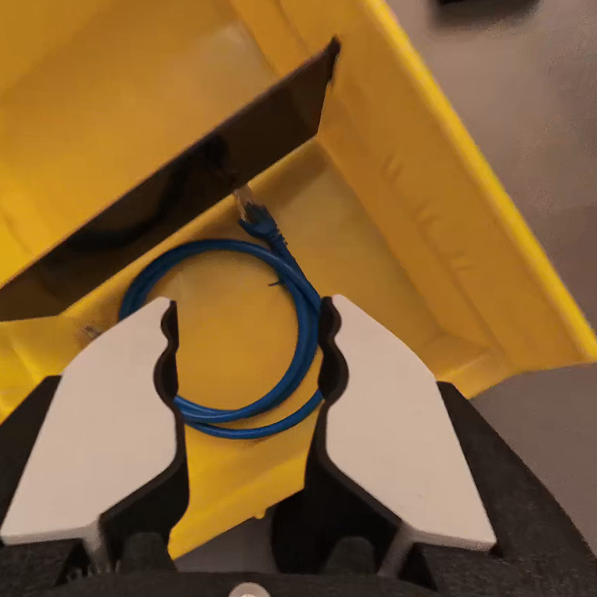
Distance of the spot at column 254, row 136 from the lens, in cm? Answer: 17.9 centimetres
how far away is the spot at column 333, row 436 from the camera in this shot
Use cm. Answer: 7.7 centimetres
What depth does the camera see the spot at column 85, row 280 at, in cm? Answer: 20.3 centimetres
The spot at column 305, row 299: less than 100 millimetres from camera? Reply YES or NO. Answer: NO
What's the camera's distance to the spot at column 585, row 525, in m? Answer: 0.231 metres
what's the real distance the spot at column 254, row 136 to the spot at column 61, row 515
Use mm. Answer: 161 millimetres
